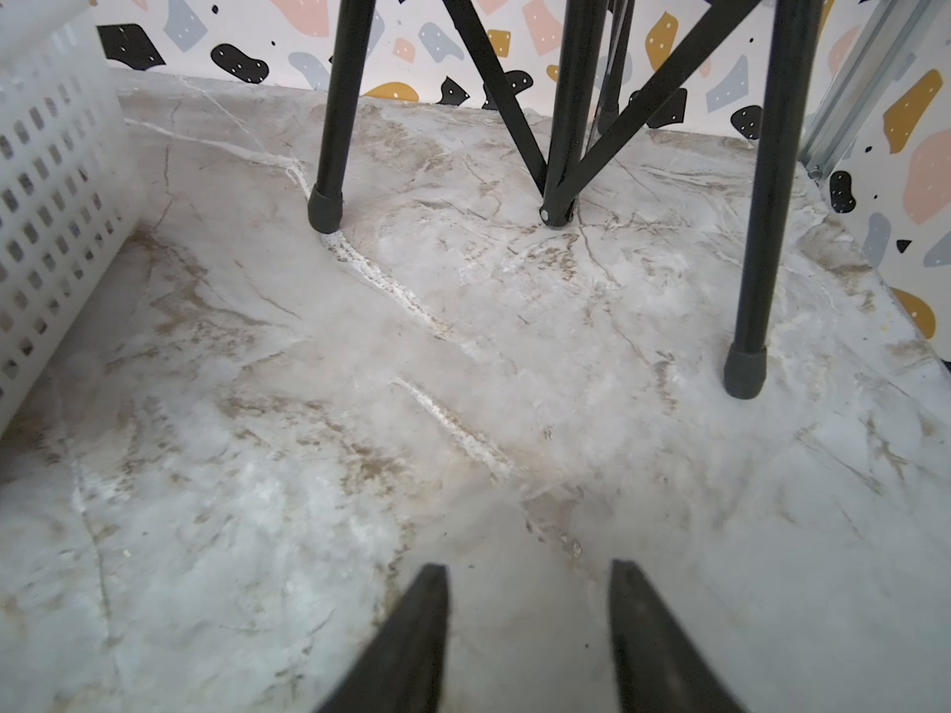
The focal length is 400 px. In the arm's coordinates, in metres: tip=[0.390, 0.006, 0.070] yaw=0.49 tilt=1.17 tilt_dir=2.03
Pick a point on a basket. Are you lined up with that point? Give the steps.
Basket: at (62, 137)
Going straight down, the gripper lands at: (519, 625)
Error right in the picture ≈ -0.197 m
Error up in the picture ≈ 0.146 m
Picture right, in the arm's axes = (cos(yaw), sin(yaw)) = (cos(0.49), sin(0.49)) = (0.882, 0.471)
Picture up, in the arm's axes = (-sin(yaw), cos(yaw)) = (-0.471, 0.882)
Move = error right × picture right + error up × picture up = -0.197 × (0.882, 0.471) + 0.146 × (-0.471, 0.882) = (-0.243, 0.036) m
Goal = tip + move = (0.390, 0.006) + (-0.243, 0.036) = (0.147, 0.042) m
Distance to move = √((-0.243)² + 0.036²) = 0.246 m
Lined up (within 0.02 m)? 0.246 ≥ 0.02, so no
